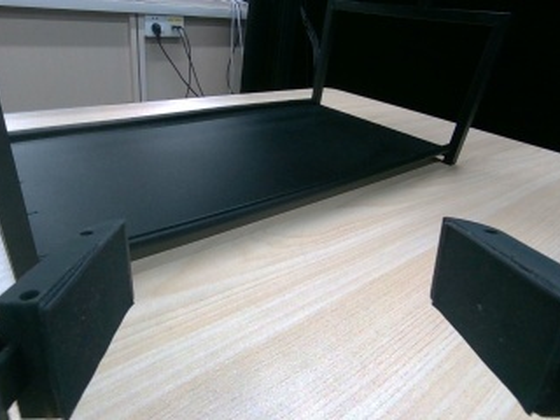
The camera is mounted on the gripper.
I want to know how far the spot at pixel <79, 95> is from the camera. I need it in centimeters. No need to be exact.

154 cm

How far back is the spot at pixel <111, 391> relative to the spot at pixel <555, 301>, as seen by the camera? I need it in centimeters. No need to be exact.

7 cm

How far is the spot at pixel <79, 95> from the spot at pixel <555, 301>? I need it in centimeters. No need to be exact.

179 cm

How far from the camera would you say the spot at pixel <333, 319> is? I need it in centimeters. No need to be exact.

19 cm

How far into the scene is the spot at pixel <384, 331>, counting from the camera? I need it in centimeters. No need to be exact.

19 cm

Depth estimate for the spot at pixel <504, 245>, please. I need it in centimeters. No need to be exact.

8 cm

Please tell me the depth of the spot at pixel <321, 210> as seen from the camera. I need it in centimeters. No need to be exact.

29 cm

